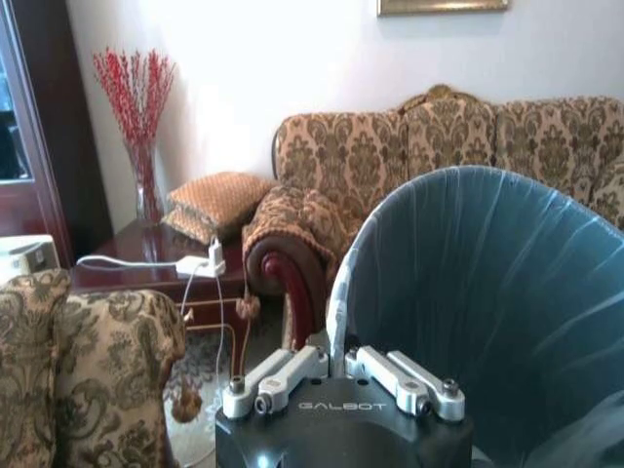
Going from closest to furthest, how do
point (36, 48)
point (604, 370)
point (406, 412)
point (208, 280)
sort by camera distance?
point (406, 412), point (604, 370), point (208, 280), point (36, 48)

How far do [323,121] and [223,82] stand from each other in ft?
2.21

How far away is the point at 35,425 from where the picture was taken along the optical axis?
650mm

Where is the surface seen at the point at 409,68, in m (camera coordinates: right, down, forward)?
(0.590, -0.799, 2.009)

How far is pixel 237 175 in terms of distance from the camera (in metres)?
1.84

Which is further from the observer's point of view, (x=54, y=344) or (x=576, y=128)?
(x=576, y=128)

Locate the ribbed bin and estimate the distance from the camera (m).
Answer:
(487, 301), 0.268 m

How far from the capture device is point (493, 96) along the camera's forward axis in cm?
207.7

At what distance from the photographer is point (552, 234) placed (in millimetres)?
236

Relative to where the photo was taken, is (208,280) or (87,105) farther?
(87,105)

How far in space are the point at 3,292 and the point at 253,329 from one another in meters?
0.91

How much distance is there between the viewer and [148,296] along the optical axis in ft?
2.74

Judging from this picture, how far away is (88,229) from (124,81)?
690 mm

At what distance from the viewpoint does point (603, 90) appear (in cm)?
210.4

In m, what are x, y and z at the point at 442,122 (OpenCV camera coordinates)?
(0.728, -0.494, 1.827)

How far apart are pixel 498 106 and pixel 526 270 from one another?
196.8cm

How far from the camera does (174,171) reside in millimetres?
2055

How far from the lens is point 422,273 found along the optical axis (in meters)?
0.27
